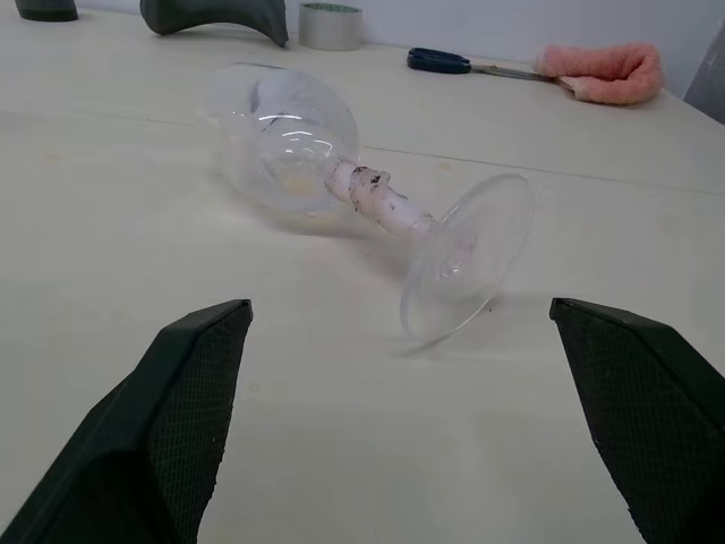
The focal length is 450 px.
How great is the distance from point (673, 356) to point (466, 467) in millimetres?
90

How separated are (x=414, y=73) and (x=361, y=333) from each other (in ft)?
1.658

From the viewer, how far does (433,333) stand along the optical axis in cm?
19.2

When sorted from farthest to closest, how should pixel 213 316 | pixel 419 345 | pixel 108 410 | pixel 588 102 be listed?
pixel 588 102, pixel 419 345, pixel 213 316, pixel 108 410

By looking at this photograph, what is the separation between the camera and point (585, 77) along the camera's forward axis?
0.570 metres

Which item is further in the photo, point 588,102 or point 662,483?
point 588,102

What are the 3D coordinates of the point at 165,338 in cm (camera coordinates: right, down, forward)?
(-3.2, 1.1, 7.4)

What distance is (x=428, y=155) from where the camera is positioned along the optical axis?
0.355 meters

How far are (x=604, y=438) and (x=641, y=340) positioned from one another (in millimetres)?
21

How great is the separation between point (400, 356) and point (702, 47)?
84.0cm

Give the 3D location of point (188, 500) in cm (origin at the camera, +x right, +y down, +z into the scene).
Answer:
(-2.5, 3.4, 6.6)

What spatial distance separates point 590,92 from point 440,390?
0.545m

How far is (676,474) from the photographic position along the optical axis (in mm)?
64

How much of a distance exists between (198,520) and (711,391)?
0.080 m

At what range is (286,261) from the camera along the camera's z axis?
0.230m

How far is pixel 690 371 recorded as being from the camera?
0.215 feet

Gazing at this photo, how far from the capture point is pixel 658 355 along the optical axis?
0.069m

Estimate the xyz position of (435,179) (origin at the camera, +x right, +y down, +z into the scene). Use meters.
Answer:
(0.057, -0.067, 0.318)

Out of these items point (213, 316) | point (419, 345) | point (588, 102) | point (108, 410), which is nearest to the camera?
point (108, 410)

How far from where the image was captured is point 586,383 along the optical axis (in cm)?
8.8

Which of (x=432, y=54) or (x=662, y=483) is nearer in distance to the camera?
(x=662, y=483)

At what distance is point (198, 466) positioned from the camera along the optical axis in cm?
7.0

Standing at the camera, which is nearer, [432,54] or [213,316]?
[213,316]
